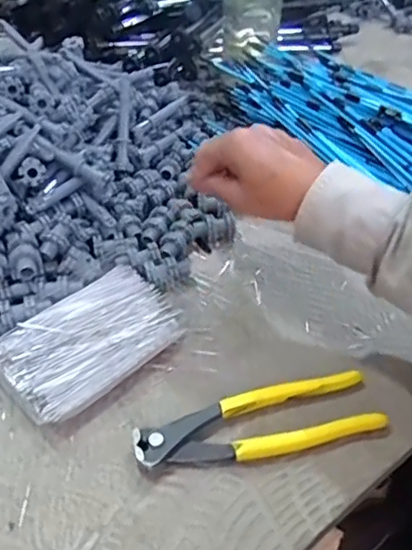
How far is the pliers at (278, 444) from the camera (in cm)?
37.6
